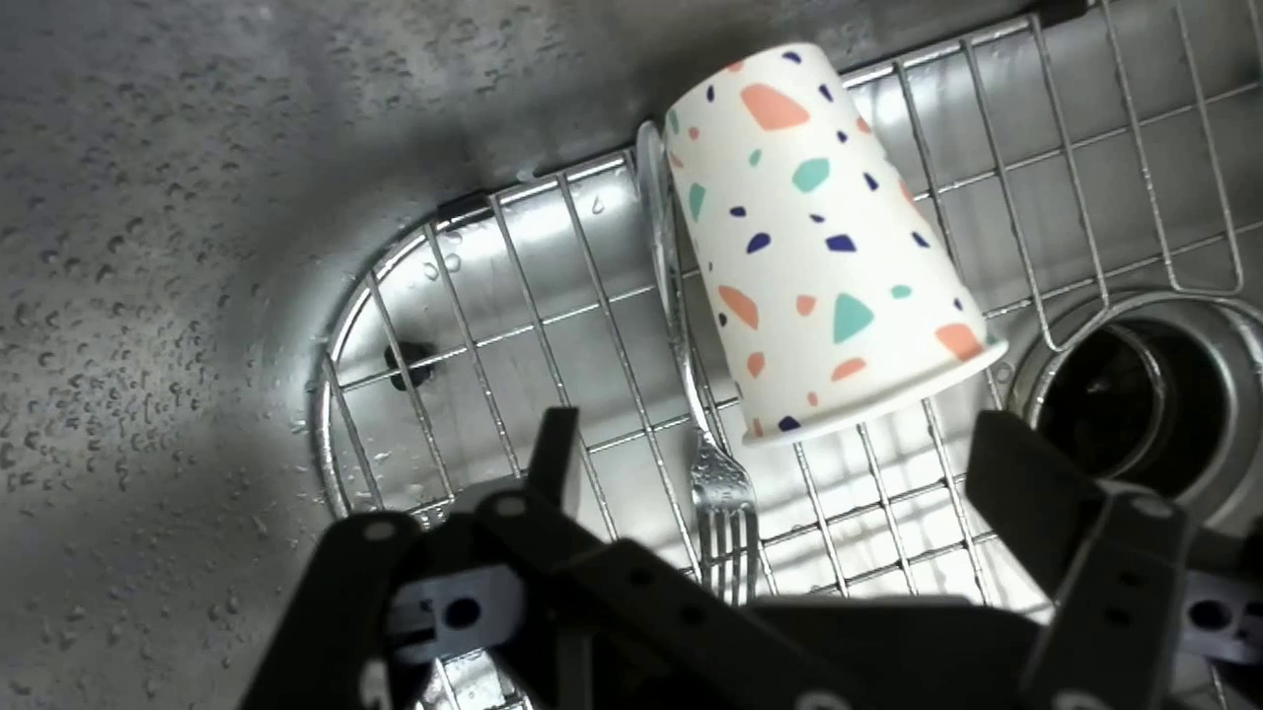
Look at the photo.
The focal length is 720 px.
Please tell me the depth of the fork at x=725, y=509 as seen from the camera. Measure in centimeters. Around 29.3 centimeters.
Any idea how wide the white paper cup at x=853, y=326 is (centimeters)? Roughly 6.7 centimeters.
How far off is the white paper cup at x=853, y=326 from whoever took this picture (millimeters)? It's 208 millimeters away.
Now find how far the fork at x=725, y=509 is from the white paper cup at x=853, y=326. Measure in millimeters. 114 millimeters
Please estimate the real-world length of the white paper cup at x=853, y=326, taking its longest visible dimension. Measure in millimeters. I'd say 111 millimeters.
